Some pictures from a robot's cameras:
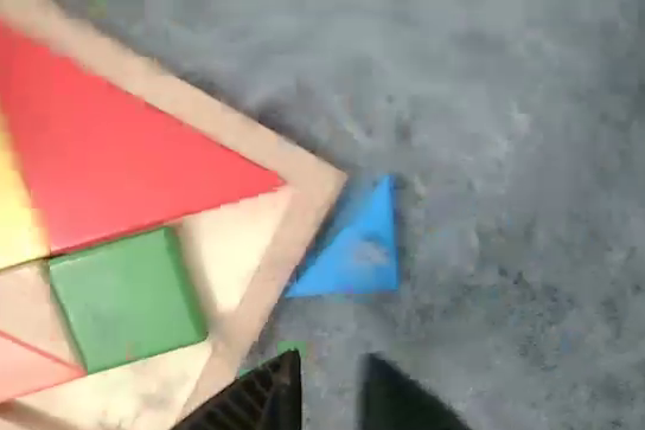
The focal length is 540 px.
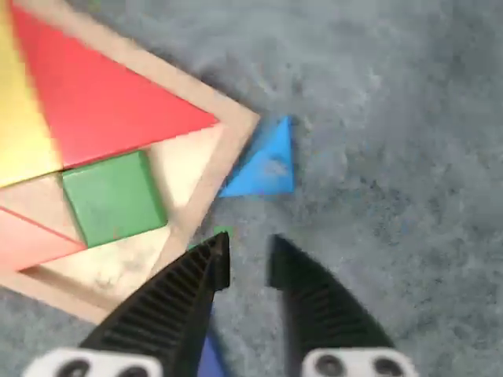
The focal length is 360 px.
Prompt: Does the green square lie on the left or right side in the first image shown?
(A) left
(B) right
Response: A

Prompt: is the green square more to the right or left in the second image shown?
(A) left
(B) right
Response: A

